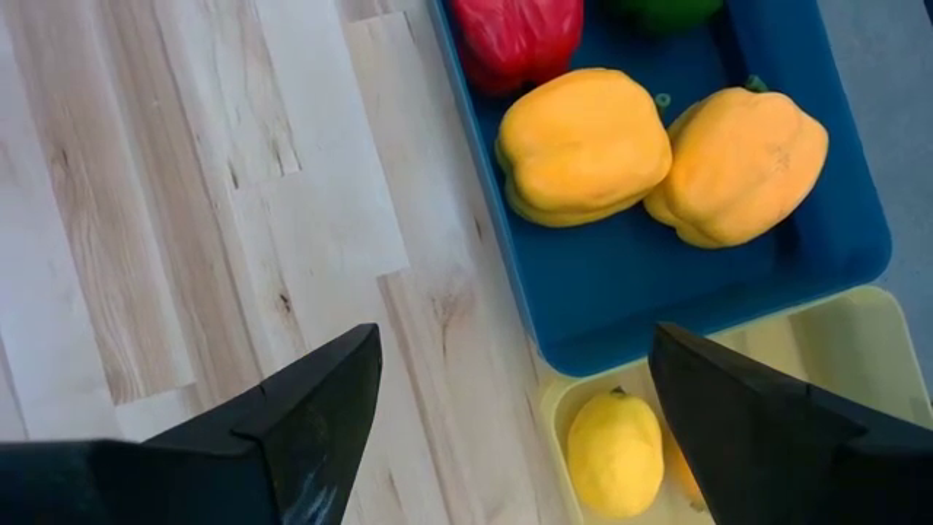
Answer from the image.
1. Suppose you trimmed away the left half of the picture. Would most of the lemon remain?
Yes
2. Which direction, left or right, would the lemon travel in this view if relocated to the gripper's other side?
Left
